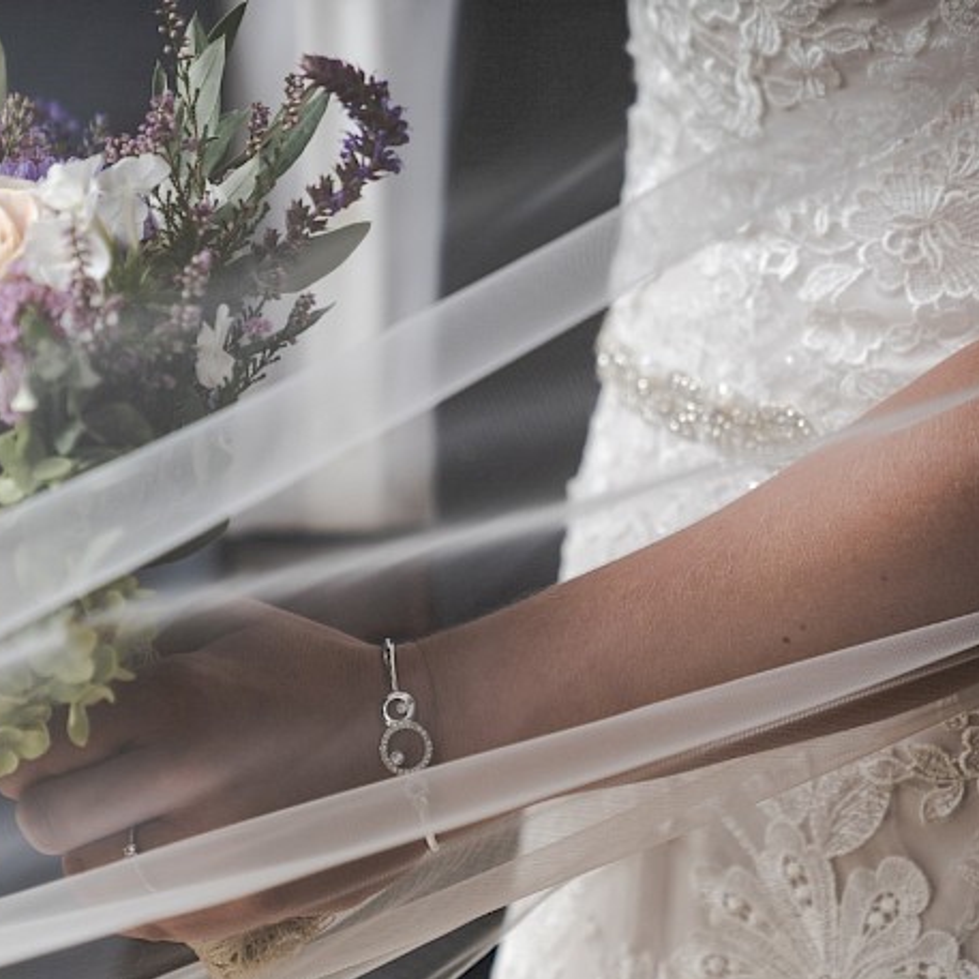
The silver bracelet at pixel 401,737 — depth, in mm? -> 614 millimeters
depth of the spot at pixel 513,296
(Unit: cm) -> 60.5 centimeters
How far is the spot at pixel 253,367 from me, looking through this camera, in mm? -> 592 millimeters
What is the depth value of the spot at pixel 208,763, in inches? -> 23.5 inches
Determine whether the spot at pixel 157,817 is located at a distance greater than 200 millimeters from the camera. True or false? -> true
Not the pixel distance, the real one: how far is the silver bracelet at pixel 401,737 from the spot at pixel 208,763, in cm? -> 6.2 centimeters
